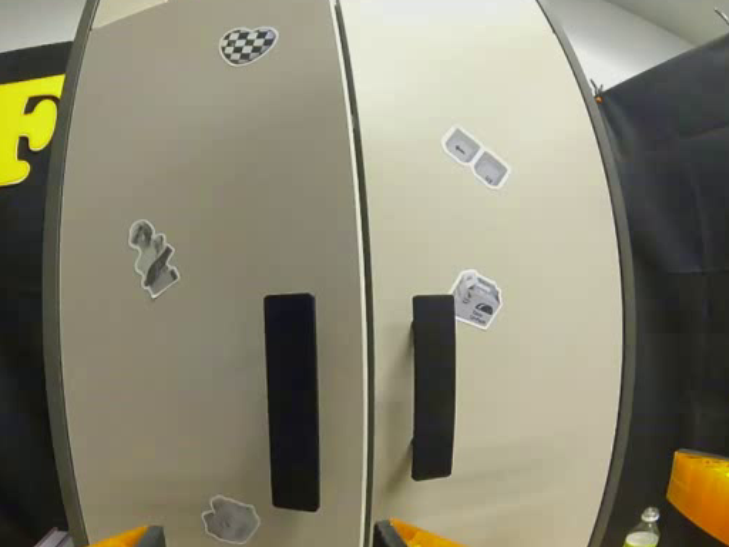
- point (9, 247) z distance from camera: 769 millimeters
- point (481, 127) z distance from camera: 330 millimeters
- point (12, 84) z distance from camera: 820 millimeters
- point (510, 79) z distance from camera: 352 millimeters
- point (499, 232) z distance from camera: 317 millimeters
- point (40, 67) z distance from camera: 857 millimeters
